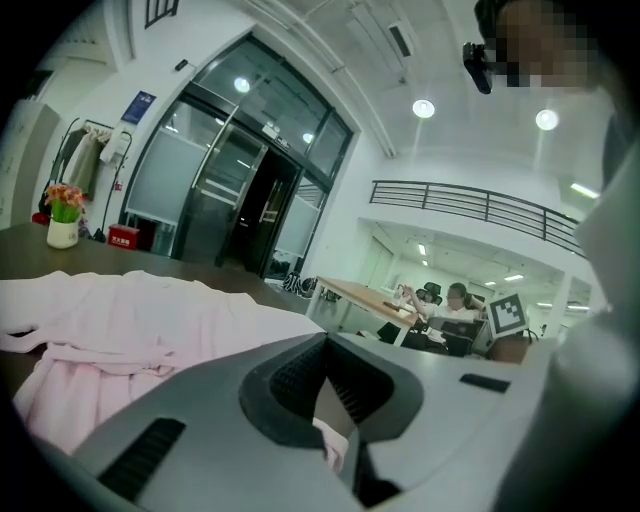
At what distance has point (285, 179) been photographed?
2.970 m

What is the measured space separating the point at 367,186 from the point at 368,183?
10.1 centimetres

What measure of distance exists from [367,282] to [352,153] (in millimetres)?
4696

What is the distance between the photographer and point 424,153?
336.0 centimetres

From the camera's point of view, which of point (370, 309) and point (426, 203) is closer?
point (370, 309)

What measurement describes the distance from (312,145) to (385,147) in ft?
8.016

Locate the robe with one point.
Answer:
(131, 331)

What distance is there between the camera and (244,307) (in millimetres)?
405

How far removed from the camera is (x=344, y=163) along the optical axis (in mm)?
3398

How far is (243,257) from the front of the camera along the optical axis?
3154 mm

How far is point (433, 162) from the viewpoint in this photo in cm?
317.7

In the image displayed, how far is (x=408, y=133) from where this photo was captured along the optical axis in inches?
123.75

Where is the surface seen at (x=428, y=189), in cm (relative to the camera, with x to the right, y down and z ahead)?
(266.1, -174.7, 317.1)

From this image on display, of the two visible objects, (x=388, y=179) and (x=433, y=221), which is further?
(x=388, y=179)

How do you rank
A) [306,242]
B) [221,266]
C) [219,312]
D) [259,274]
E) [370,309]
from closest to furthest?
[219,312] → [370,309] → [221,266] → [259,274] → [306,242]

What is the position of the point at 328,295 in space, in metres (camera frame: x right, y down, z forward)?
(0.128, 0.853, 3.420)

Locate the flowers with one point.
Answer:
[65, 205]

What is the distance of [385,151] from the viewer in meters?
3.916

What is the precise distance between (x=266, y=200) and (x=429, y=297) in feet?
12.428
